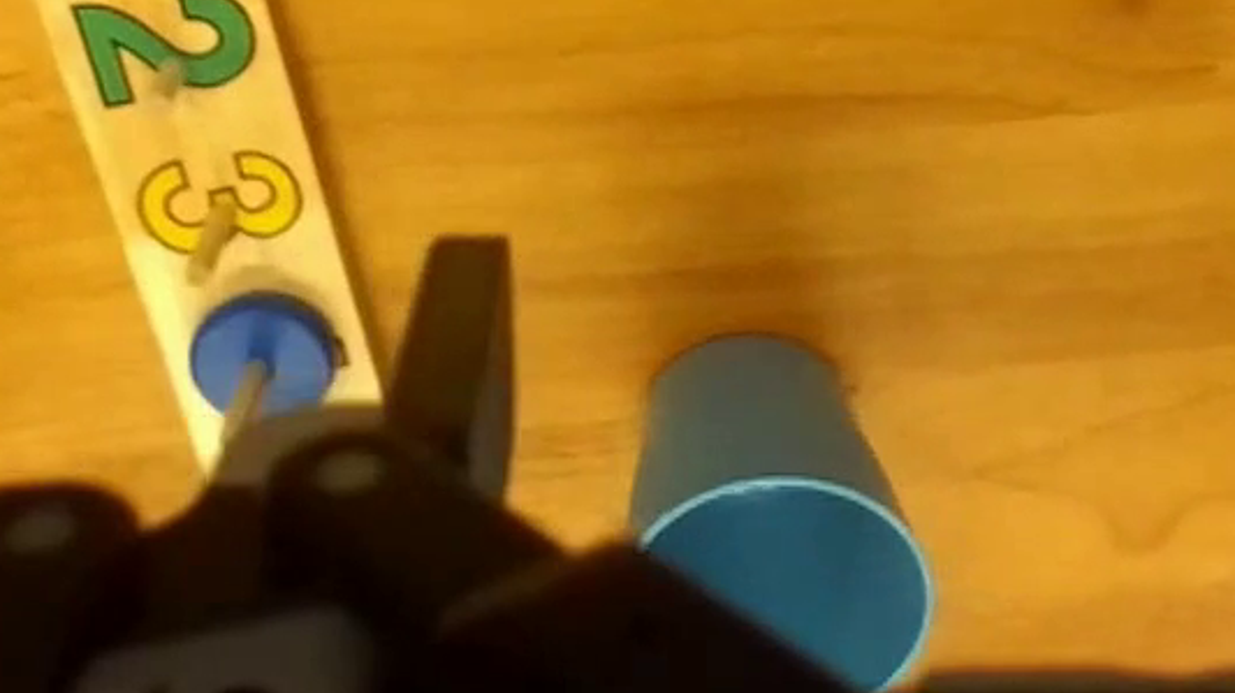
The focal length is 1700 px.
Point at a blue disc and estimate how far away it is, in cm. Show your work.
Location: (262, 330)
Edge pixels: (191, 353), (337, 353)
Span in pixels = 337 - 191 = 146 px
True span ≈ 3.7 cm
Distance = focal length × true span / span in pixels = 1700 × 3.7 / 146 = 43.1 cm
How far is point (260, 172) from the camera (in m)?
0.433
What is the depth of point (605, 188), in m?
0.450
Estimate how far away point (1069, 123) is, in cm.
44.8
